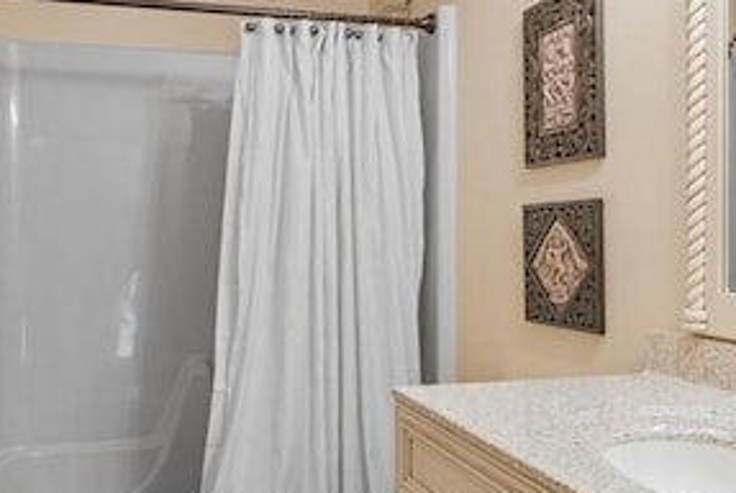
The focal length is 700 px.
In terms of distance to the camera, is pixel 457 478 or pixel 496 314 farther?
pixel 496 314

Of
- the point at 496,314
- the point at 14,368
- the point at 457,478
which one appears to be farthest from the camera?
the point at 14,368

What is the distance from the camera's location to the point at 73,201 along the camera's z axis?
266 centimetres

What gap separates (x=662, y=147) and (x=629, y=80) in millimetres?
170

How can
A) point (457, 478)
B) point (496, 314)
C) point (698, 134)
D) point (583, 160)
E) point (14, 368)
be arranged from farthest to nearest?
point (14, 368) > point (496, 314) > point (583, 160) > point (698, 134) > point (457, 478)

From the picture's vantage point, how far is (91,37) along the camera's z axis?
2671 mm

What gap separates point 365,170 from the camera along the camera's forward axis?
215 cm

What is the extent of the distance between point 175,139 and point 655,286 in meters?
1.95

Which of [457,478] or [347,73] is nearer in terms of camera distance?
[457,478]

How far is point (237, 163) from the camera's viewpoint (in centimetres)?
205

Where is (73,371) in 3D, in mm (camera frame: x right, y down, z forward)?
(-1187, 496, 2664)

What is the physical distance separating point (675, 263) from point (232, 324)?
1.19m

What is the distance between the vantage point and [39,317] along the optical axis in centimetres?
262

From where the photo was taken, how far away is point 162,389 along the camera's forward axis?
9.17ft

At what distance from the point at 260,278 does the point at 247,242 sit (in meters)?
0.11

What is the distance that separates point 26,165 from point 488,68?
5.80ft

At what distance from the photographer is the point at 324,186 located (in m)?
2.11

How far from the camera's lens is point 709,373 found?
4.45 feet

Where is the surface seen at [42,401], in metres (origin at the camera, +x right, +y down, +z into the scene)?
(-1.29, 0.61, 2.61)

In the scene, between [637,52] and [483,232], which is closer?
[637,52]

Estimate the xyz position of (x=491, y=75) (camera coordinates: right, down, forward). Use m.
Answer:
(0.33, -0.48, 2.02)

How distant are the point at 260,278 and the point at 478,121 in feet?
2.58

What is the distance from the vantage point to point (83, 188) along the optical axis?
8.78 ft
